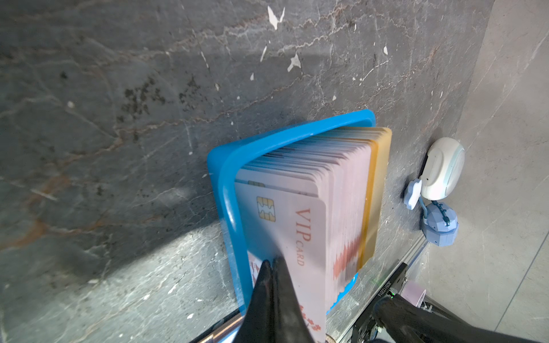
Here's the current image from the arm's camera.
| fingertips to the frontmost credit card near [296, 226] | 0.034 metres |
